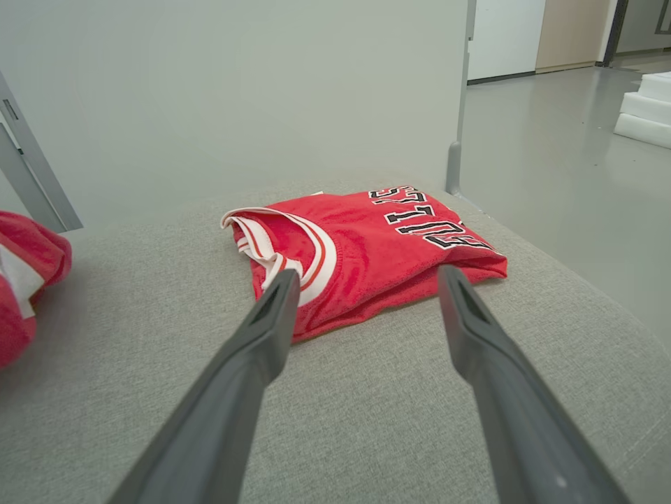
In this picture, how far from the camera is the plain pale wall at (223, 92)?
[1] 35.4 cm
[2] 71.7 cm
[2] 71.7 cm
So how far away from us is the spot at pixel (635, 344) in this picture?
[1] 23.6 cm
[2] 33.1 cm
[1] 23.6 cm
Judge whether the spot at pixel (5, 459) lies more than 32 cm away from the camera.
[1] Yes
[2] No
[2] No
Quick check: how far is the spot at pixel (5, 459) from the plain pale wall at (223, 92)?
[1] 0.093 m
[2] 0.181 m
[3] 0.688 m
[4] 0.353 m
[3] 0.688 m
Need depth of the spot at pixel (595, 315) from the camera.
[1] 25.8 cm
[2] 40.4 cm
[1] 25.8 cm
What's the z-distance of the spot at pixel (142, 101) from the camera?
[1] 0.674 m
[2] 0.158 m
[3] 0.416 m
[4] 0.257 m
[1] 0.674 m
